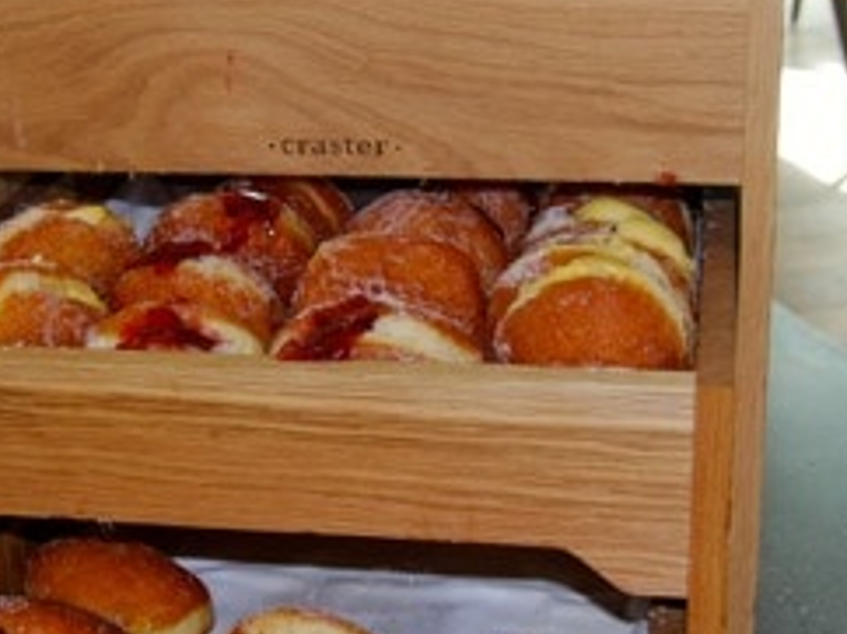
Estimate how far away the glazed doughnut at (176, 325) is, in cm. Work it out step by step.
Edge pixels: (89, 332), (267, 339)
Actual span ≈ 9.1 cm
Apparent span = √((267 - 89)² + (339 - 332)²) = 178 px
Focal length ≈ 1780 px
Depth = focal length × actual span / apparent span = 1780 × 9.1 / 178 = 91.0 cm
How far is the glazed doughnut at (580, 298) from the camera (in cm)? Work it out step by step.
Edge pixels: (491, 305), (692, 313)
Actual span ≈ 9.9 cm
Apparent span = √((692 - 491)² + (313 - 305)²) = 201 px
Depth = focal length × actual span / apparent span = 1780 × 9.9 / 201 = 87.7 cm
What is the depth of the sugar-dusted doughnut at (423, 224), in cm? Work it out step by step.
Edge pixels: (368, 202), (510, 260)
Actual span ≈ 8.8 cm
Apparent span = √((510 - 368)² + (260 - 202)²) = 153 px
Depth = focal length × actual span / apparent span = 1780 × 8.8 / 153 = 102.4 cm
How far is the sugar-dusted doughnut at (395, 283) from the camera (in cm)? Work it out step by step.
Edge pixels: (299, 277), (488, 302)
Actual span ≈ 10.1 cm
Apparent span = √((488 - 299)² + (302 - 277)²) = 191 px
Depth = focal length × actual span / apparent span = 1780 × 10.1 / 191 = 94.1 cm
